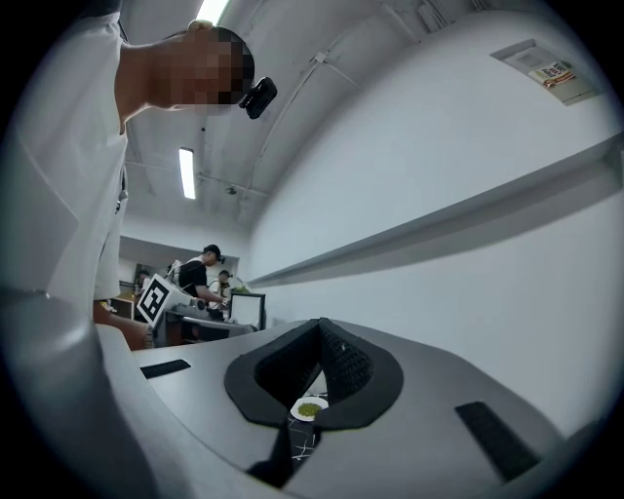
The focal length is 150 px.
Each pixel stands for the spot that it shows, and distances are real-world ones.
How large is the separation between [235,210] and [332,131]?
3.156 metres

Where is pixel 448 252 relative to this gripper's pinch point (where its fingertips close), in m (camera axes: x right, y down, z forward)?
(0.578, -0.033, 0.414)

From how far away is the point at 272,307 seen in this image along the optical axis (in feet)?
6.734

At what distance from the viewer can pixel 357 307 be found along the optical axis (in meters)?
0.884

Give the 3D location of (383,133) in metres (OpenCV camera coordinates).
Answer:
(0.404, -0.705, 0.720)

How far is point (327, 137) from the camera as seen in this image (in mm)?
1294

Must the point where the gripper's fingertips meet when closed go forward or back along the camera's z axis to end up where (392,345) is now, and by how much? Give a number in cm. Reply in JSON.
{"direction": "back", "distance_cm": 4.1}

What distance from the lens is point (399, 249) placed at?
0.724 metres

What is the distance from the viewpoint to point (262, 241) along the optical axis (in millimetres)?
2506

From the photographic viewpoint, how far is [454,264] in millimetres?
490

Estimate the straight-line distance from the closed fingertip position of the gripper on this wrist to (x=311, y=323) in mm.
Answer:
10

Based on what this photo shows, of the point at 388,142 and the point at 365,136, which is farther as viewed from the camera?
the point at 365,136

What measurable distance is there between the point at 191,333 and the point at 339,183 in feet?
3.546

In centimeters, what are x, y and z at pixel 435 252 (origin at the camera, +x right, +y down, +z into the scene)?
(53.7, 2.1, 56.8)

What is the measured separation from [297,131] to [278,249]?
1550 mm

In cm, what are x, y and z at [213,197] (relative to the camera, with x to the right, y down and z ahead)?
(-240.7, -117.9, 288.8)

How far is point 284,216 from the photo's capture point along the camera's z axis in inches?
71.21

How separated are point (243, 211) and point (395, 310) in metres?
3.595

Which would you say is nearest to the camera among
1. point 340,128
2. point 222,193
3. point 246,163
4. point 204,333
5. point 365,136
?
point 204,333

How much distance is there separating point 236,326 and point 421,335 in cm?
75.1

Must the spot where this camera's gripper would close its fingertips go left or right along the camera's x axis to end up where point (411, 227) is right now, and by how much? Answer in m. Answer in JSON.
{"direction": "right", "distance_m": 0.442}

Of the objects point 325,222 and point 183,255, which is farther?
point 183,255

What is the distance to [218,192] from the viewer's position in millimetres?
2762

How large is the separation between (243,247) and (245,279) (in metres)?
0.861

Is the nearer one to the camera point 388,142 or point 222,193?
point 388,142

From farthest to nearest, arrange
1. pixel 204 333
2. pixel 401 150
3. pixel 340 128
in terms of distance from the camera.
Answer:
pixel 340 128, pixel 401 150, pixel 204 333

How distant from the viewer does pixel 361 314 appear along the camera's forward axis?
2.778ft
